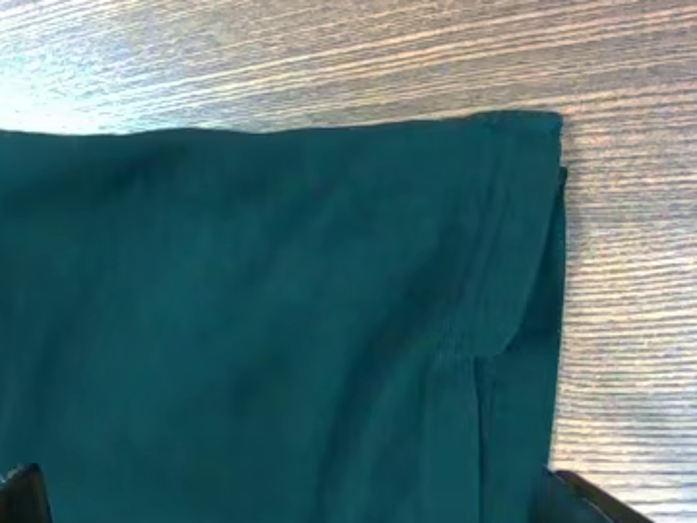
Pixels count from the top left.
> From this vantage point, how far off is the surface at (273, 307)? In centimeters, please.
Around 21.8 cm.
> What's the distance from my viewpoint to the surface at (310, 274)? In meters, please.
0.215 m from the camera.
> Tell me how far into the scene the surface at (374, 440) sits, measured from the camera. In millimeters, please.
That's 210 mm.
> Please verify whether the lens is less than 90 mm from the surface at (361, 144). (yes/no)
No
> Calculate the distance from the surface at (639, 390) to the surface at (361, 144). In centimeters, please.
~11.5 cm
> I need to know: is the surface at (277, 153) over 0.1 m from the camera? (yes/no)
Yes
